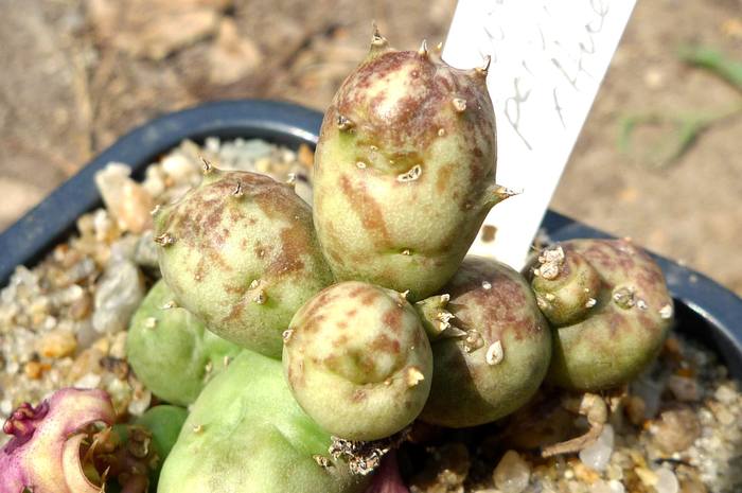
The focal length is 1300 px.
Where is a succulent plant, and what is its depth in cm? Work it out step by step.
Pixel: (404, 169)
Edges: (387, 285), (423, 43)
Size in pixels = √((423 − 387)² + (285 − 43)²) = 245 px
True size ≈ 2.1 cm
Distance = focal length × true size / size in pixels = 1300 × 2.1 / 245 = 11.1 cm
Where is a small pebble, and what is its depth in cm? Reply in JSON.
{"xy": [118, 297], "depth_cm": 16.1}
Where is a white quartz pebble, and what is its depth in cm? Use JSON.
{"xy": [599, 451], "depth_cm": 14.6}
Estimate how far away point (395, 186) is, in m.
0.113
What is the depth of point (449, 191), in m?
0.114
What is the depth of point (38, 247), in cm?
17.0
